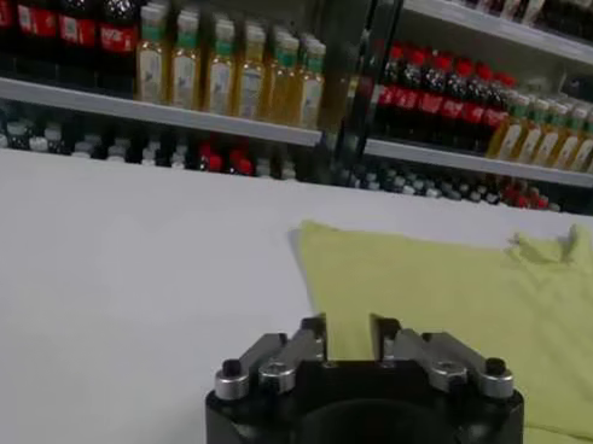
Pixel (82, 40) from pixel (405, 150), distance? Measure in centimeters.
77.5

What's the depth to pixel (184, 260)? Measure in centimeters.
33.0

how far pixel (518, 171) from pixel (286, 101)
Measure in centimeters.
73.8

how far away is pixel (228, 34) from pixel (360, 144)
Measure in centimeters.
38.1

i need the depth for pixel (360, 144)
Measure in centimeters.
94.8

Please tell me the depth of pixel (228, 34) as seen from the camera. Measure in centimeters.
89.1

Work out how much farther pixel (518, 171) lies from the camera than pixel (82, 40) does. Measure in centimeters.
32.6

